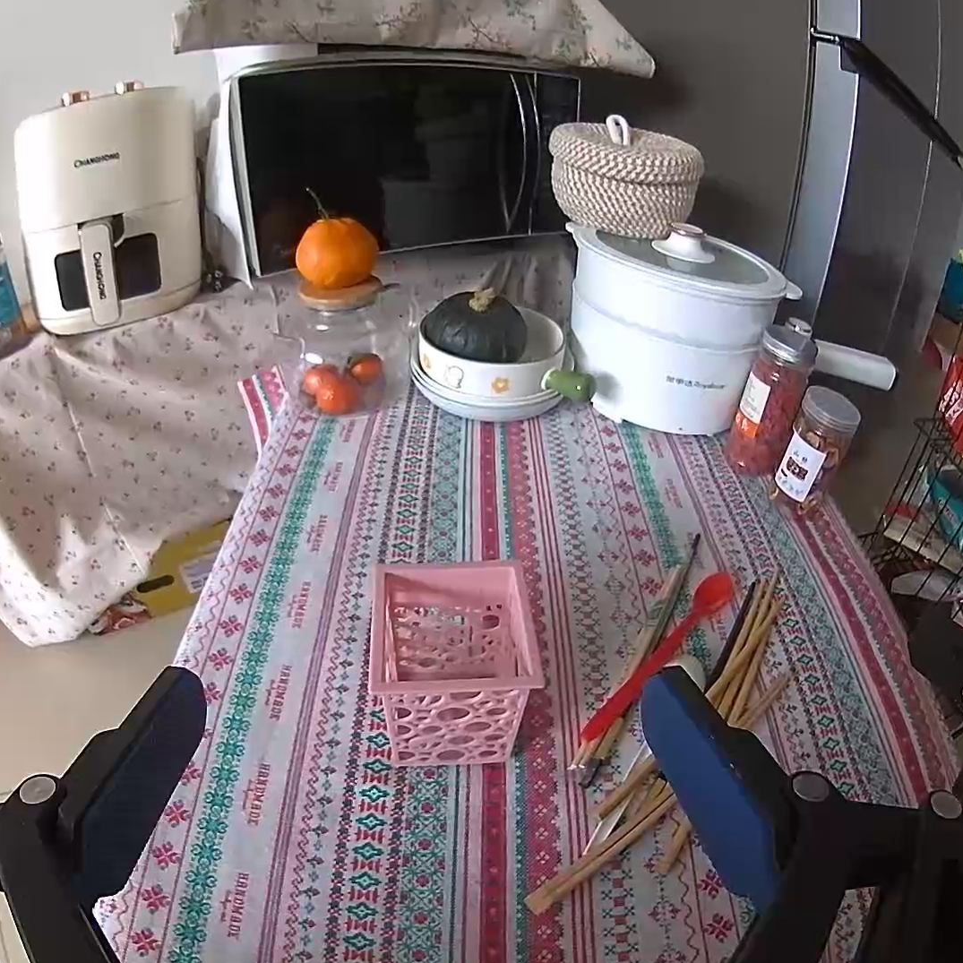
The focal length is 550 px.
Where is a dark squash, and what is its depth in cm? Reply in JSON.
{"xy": [480, 327], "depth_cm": 51.8}
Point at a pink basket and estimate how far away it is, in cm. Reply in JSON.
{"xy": [470, 655], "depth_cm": 33.8}
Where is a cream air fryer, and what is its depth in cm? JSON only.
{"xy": [107, 193], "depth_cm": 46.2}
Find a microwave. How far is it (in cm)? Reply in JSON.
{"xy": [431, 150], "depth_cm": 56.6}
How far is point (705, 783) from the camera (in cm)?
7.9
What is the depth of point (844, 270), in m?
0.563
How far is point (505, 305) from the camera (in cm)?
53.9
